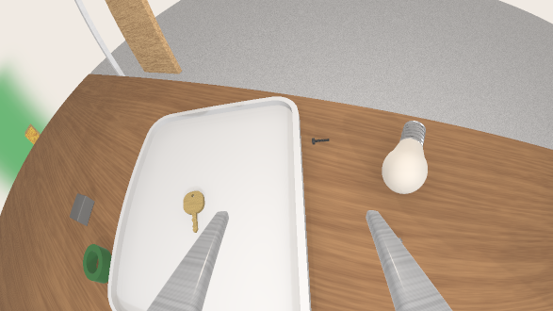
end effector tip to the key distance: 0.169 m
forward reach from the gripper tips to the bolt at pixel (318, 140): 0.152 m
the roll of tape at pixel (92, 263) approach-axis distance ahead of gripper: 0.015 m
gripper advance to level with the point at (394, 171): 0.076 m
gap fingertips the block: 0.354 m
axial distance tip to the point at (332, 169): 0.123 m
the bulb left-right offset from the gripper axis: Right 0.094 m
